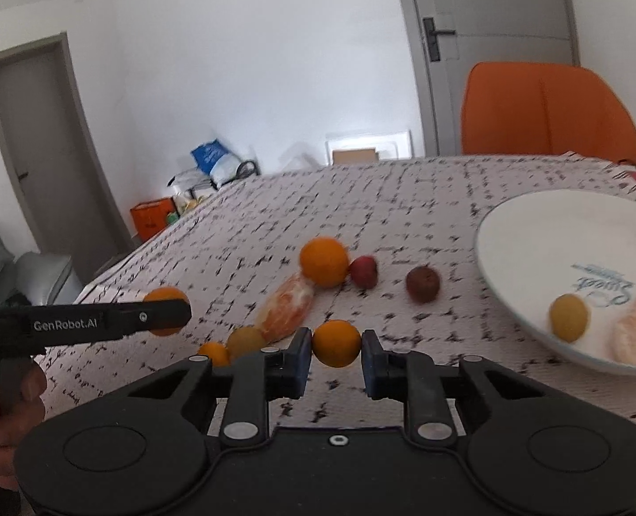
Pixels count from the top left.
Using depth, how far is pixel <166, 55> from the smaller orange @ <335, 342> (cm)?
235.5 cm or so.
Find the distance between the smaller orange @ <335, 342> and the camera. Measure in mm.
124 mm or so.
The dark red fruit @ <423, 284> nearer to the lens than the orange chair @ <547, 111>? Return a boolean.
true
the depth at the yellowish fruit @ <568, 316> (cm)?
It's roughly 14.3 cm from the lens.
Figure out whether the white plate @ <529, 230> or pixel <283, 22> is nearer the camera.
Should be the white plate @ <529, 230>.
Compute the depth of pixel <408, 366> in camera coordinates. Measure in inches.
Depth: 3.5 in.
